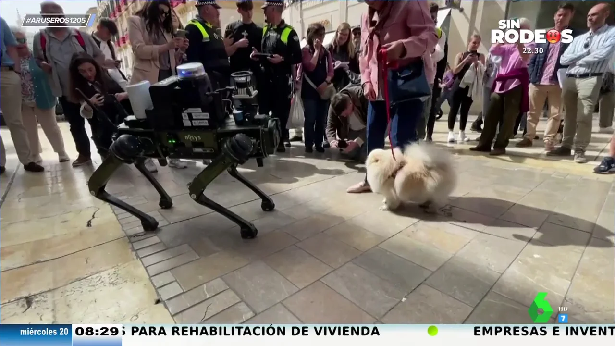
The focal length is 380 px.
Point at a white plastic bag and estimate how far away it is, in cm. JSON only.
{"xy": [296, 113], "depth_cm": 484.5}
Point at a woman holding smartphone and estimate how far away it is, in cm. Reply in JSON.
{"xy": [315, 87], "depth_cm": 449.5}
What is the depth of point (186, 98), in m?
2.190
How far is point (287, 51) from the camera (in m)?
4.198
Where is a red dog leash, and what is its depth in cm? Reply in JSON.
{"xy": [385, 87], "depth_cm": 248.8}
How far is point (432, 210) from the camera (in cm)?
269.3
